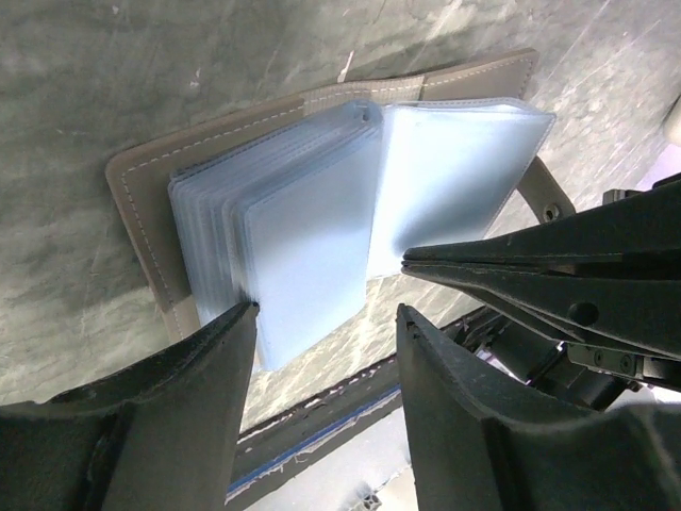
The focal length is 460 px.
Of the two, the spot at column 358, row 428 and the spot at column 343, row 30, the one nearest the camera is the spot at column 343, row 30.
In this image, the depth of the spot at column 310, row 231 is roughly 5.6 in.
In this image, the depth of the spot at column 655, row 270 is roughly 5.4 in.
